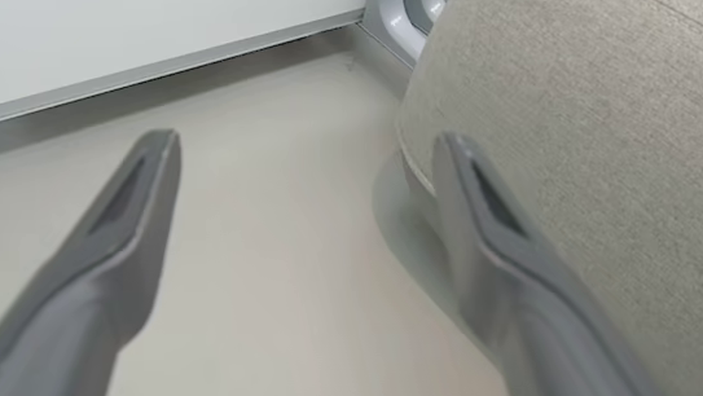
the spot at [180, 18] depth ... 60.7 cm
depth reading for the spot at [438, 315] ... 60.0 cm
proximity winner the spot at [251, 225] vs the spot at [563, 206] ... the spot at [563, 206]
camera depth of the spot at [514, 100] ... 43.8 cm
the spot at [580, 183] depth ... 42.3 cm
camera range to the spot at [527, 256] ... 8.5 cm
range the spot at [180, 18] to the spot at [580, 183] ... 40.6 cm
